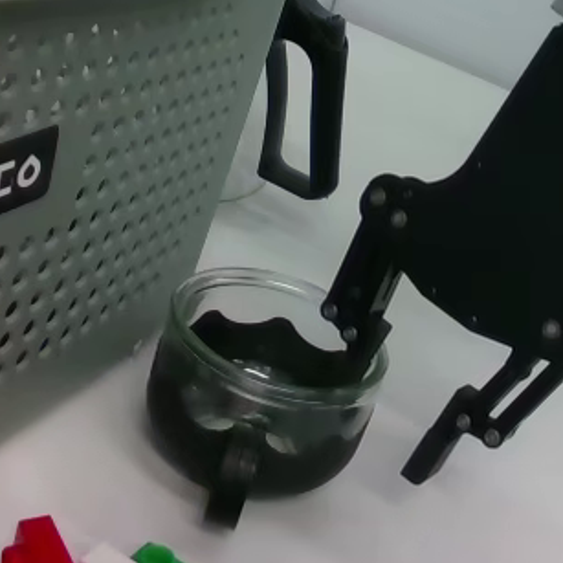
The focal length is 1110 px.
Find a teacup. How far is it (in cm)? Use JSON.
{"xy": [264, 389], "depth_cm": 34.8}
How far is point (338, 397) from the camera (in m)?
0.359
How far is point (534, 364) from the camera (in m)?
0.337
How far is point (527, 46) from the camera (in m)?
0.956
